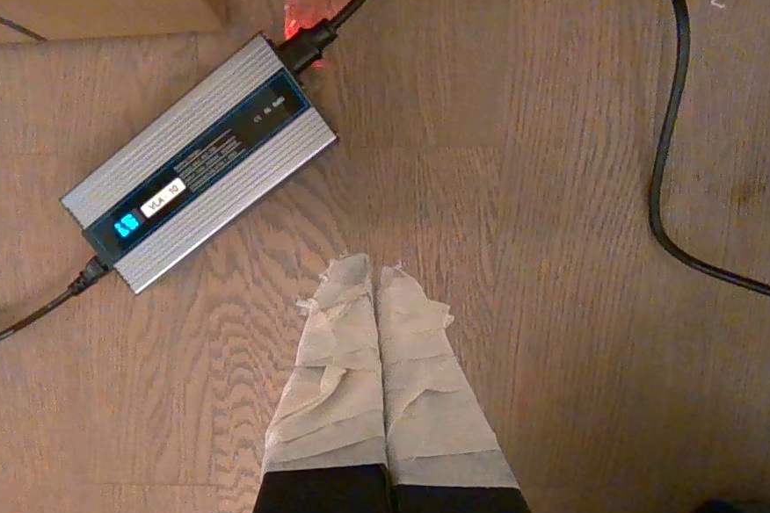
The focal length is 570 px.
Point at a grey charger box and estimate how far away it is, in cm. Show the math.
Position in the image: (243, 129)
Endpoints: (93, 245), (299, 85)
Apparent size = √((299 - 93)² + (245 - 85)²) = 261 px
Actual size ≈ 20.9 cm
Distance from the camera = focal length · actual size / apparent size = 570 · 20.9 / 261 = 45.6 cm
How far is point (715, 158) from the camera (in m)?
0.490
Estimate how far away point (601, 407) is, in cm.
53.2
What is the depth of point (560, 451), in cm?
54.1
